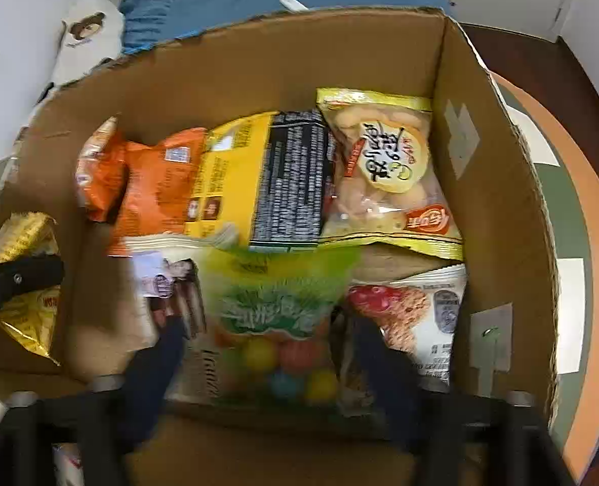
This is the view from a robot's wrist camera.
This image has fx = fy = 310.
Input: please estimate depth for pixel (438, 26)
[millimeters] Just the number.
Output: 144
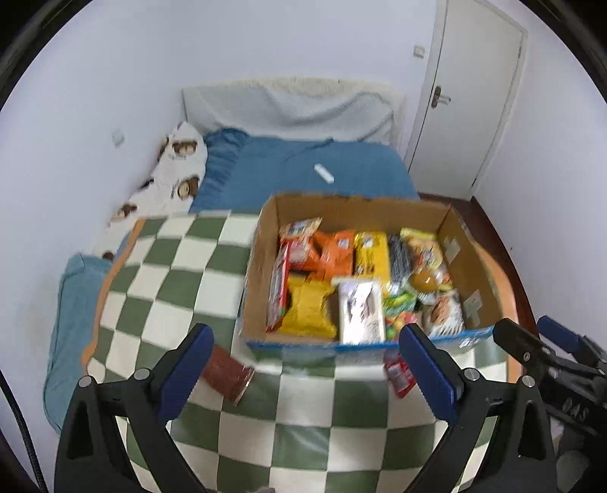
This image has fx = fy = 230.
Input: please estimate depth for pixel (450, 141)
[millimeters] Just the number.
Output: 1431
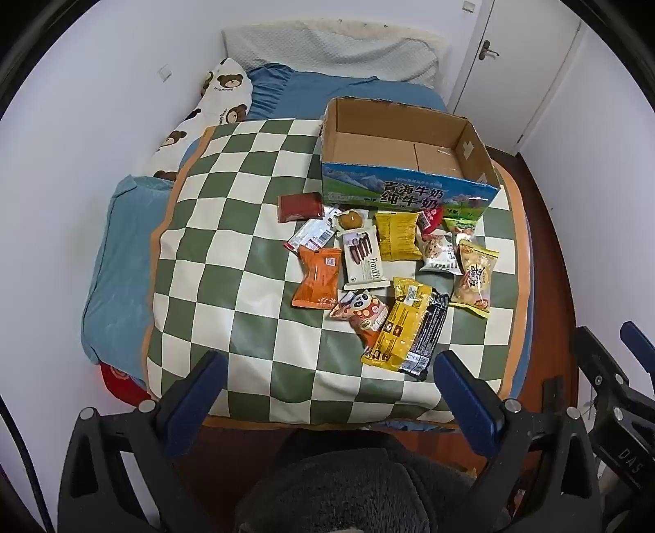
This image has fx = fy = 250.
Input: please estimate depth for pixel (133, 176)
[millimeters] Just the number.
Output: 741
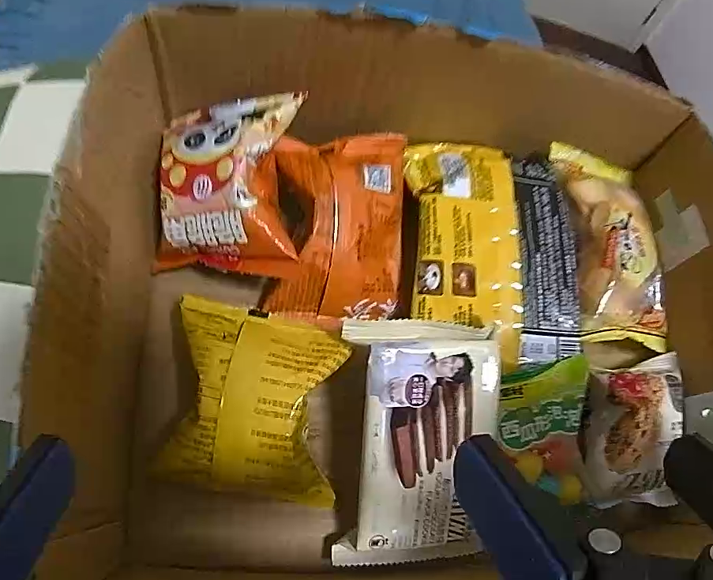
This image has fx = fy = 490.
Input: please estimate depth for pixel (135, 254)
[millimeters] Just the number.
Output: 203
